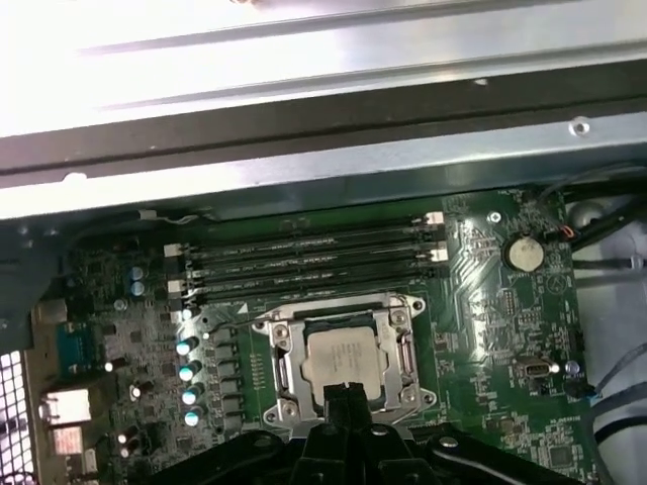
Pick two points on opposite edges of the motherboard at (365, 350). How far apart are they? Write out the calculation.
Actual size ≈ 30.2 cm
Endpoints: (61, 377), (581, 332)
Apparent size = sqrt((581 - 61)^2 + (377 - 332)^2) = 522 px
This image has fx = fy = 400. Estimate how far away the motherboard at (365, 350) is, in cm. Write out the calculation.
Depth = focal length * actual size / apparent size = 400 * 30.2 / 522 = 23.1 cm
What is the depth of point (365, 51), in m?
0.27
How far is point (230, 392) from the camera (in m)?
0.23
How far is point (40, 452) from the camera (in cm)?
20.5
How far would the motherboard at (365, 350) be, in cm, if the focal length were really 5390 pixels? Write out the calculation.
Depth = focal length * actual size / apparent size = 5390 * 30.2 / 522 = 311.8 cm
